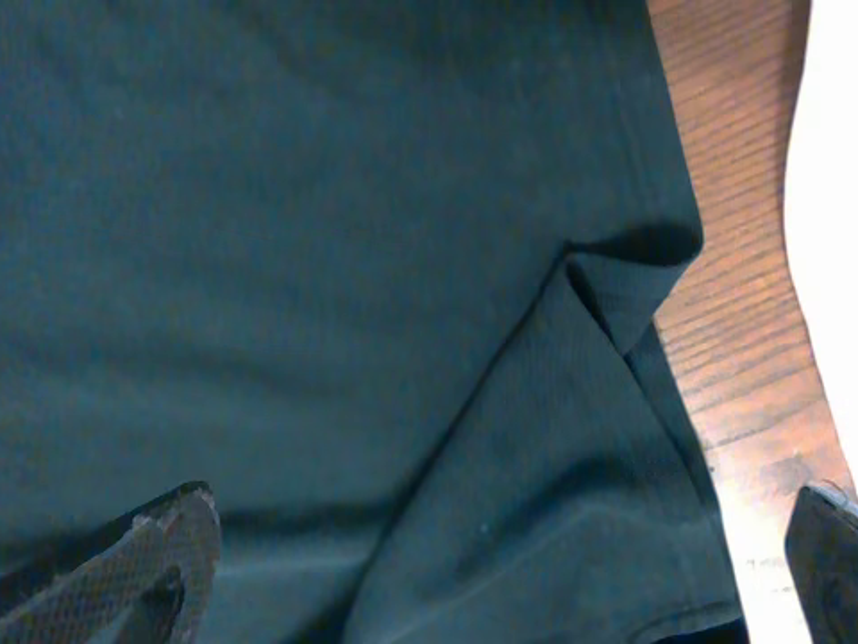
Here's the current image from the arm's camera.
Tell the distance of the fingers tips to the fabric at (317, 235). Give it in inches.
6.6
